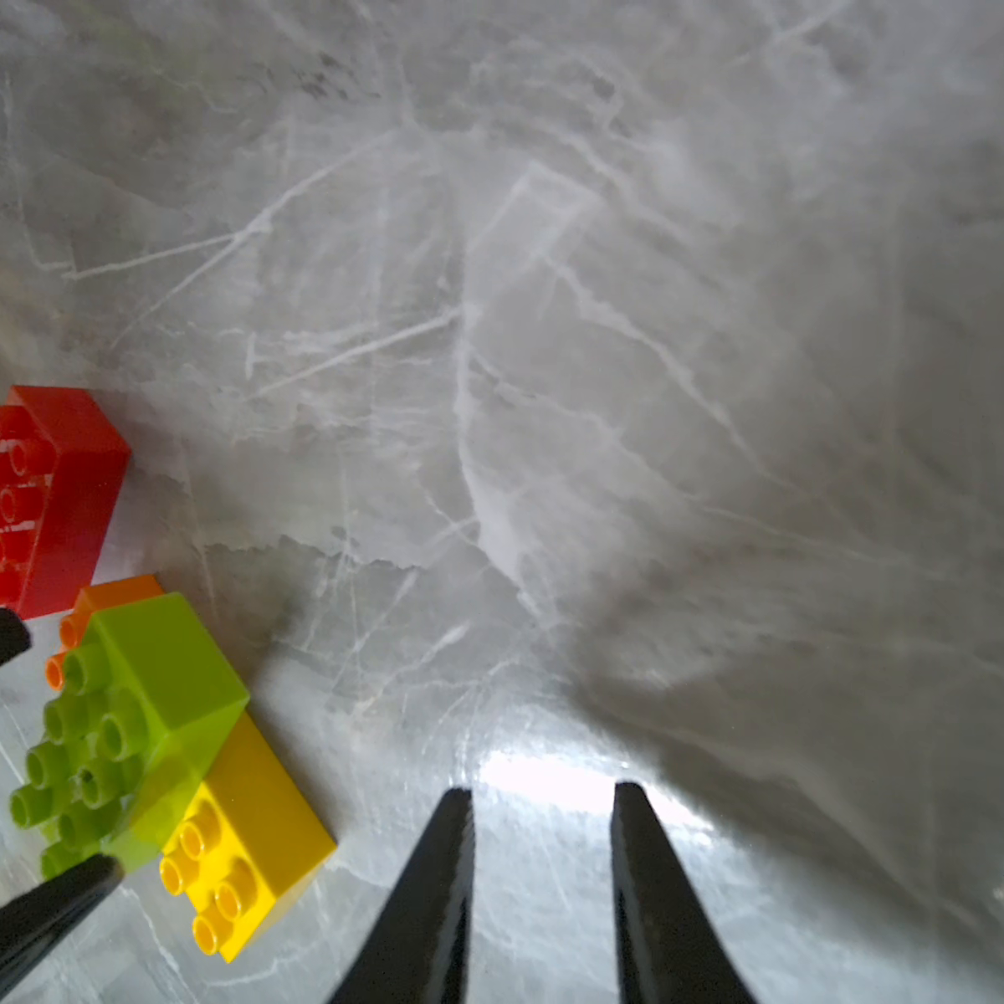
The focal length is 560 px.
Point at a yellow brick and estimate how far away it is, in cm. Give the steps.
Pixel: (248, 848)
Edge pixels: (189, 807), (303, 890)
Apparent span = √((303 - 189)² + (890 - 807)²) = 141 px
True span ≈ 3.5 cm
Depth = focal length × true span / apparent span = 560 × 3.5 / 141 = 13.9 cm
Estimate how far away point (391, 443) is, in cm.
12.7
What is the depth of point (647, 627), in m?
0.104
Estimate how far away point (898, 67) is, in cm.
8.0
